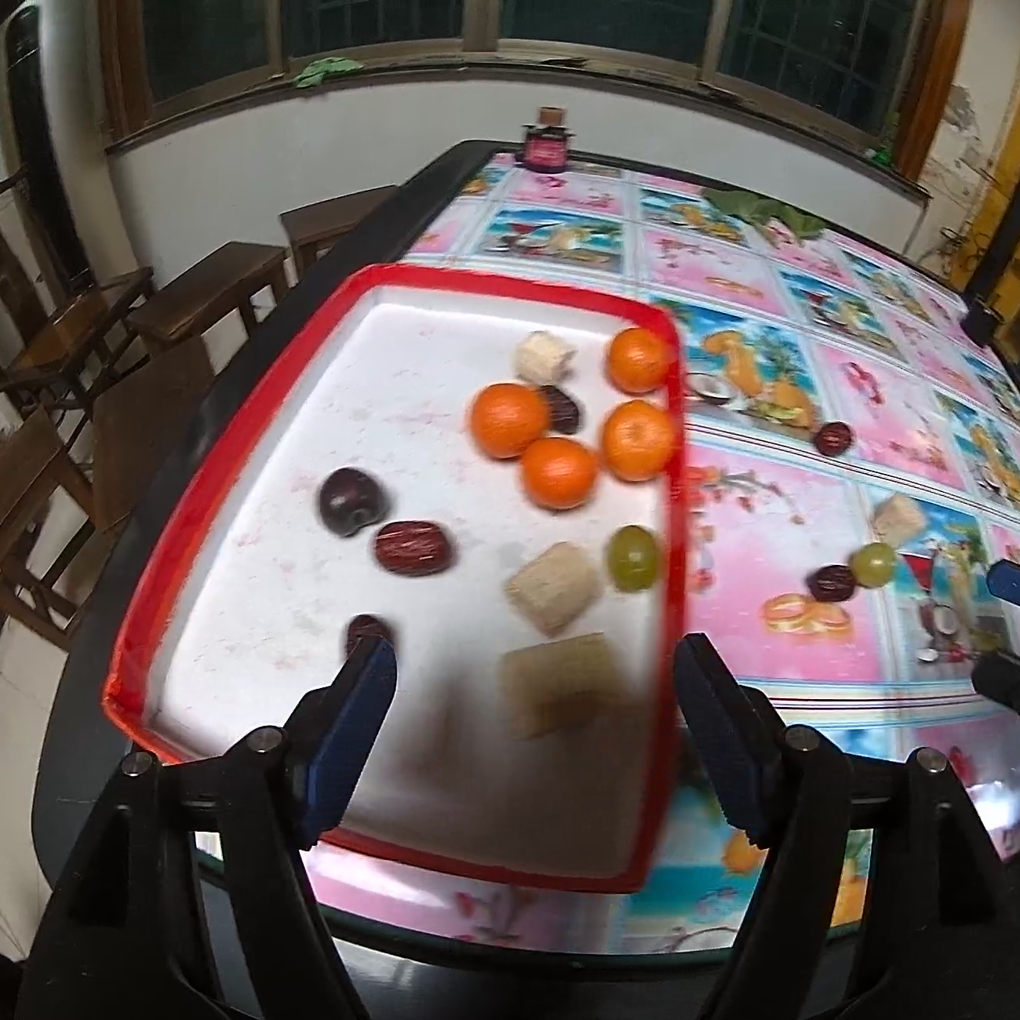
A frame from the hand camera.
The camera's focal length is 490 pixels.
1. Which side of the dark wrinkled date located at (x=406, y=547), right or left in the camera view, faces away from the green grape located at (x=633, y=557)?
left
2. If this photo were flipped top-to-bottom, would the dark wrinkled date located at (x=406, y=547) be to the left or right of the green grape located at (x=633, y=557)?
left
